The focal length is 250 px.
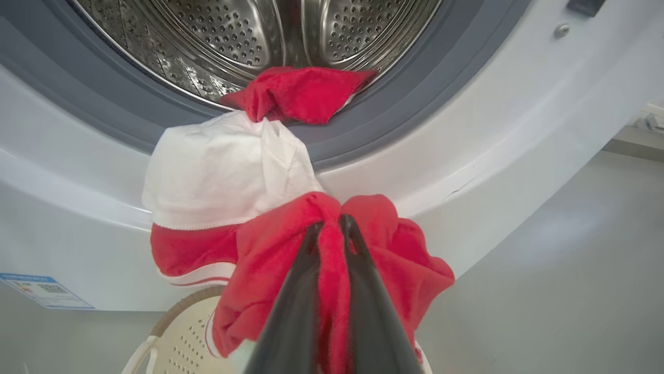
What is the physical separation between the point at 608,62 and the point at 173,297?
0.489m

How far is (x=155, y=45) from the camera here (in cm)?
39.0

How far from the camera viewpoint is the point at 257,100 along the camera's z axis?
20.9cm

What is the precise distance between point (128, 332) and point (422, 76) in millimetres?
508

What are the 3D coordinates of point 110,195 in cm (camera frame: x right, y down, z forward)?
(-19.2, -0.4, 21.1)

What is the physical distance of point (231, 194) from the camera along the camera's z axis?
198 mm

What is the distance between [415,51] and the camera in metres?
0.188

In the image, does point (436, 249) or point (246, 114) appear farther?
point (436, 249)

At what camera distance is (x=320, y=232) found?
89 millimetres

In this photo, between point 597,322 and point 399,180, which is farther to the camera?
point 597,322

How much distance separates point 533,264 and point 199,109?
0.781m

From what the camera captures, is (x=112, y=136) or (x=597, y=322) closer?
(x=112, y=136)

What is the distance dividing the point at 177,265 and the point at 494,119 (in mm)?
280

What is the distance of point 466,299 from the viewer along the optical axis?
517mm

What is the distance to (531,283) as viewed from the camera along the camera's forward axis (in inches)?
22.72

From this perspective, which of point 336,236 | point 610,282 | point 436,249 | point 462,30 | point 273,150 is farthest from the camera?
point 610,282

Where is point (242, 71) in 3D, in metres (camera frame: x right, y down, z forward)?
(-0.176, -0.249, 0.483)

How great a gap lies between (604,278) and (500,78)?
821 millimetres

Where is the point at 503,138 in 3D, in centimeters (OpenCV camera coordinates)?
(13.9, -5.0, 20.2)

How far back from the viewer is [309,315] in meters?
0.063

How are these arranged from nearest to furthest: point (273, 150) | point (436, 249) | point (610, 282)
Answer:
1. point (273, 150)
2. point (436, 249)
3. point (610, 282)

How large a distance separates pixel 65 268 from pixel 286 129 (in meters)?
0.293

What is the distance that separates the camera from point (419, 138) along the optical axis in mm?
204
